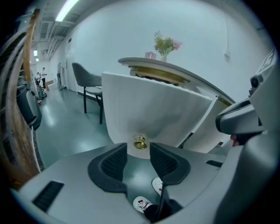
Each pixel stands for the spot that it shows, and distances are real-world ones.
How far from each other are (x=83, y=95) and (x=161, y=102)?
2213 mm

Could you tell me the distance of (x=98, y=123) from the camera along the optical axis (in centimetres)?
87.8

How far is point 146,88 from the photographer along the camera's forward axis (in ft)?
0.262

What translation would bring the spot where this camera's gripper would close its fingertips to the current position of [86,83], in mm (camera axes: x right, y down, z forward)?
(-569, -342, 455)

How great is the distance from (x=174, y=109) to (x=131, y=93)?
0.209 ft

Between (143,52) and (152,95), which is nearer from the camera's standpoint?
(152,95)

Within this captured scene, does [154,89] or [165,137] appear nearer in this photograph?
[154,89]

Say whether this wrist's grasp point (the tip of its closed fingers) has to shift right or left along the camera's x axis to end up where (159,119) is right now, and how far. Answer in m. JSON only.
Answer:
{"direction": "right", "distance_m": 0.022}

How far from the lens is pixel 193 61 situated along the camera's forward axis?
52.6 centimetres

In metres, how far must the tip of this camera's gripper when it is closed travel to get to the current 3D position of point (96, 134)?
0.855

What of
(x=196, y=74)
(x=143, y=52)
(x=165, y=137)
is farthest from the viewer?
(x=143, y=52)

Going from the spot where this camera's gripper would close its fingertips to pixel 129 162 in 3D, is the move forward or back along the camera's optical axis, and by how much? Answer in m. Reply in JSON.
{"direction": "forward", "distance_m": 0.473}

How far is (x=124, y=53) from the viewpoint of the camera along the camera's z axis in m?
0.734

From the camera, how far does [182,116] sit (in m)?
0.091

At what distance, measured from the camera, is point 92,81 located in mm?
575

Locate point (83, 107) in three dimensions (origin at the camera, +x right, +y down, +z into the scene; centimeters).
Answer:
(-113.6, -6.2, 111.2)

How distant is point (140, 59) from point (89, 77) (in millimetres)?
619

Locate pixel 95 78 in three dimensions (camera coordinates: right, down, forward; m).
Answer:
(-0.457, -0.331, 0.574)

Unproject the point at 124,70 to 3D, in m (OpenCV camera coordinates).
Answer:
(-0.219, -0.579, 0.854)

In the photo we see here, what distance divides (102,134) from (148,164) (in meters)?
0.627

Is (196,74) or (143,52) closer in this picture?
(196,74)

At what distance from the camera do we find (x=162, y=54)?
0.447m

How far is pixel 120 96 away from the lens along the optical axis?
0.312 feet

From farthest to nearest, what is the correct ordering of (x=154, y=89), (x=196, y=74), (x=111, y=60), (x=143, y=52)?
(x=111, y=60) → (x=143, y=52) → (x=196, y=74) → (x=154, y=89)

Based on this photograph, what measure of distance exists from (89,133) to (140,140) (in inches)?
35.67

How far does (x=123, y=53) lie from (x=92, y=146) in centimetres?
124.2

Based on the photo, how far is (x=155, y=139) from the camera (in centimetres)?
10.6
